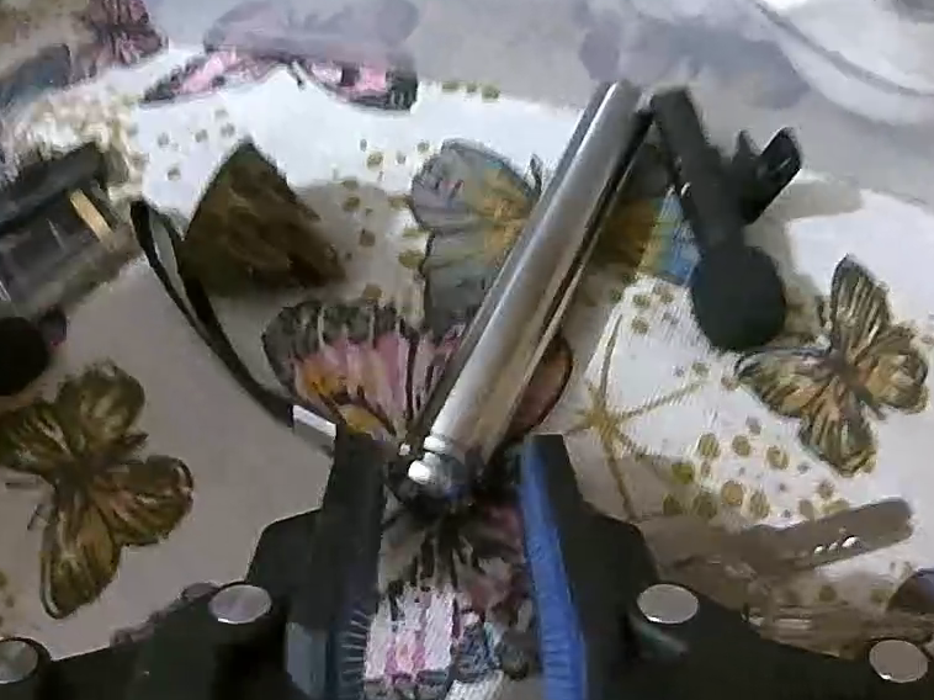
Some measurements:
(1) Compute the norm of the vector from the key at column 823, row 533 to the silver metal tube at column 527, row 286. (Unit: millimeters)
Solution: 73 mm
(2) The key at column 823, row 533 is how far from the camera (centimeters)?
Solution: 12.1 cm
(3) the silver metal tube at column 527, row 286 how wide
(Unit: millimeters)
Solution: 15 mm
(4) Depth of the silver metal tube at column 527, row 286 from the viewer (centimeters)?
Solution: 14.5 cm
